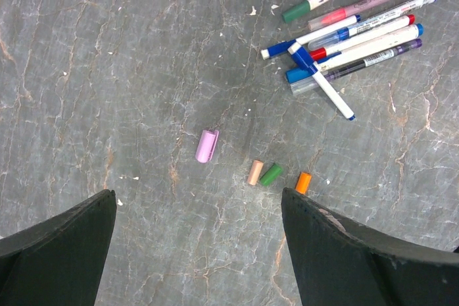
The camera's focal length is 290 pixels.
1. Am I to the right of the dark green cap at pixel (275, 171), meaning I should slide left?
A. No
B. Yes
A
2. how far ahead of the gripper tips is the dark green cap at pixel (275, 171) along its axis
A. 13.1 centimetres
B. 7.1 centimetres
A
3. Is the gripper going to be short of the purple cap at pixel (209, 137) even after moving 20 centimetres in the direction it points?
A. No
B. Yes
A
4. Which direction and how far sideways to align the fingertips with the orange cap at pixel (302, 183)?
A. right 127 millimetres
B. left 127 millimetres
A
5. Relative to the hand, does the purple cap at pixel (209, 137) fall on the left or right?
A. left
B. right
B
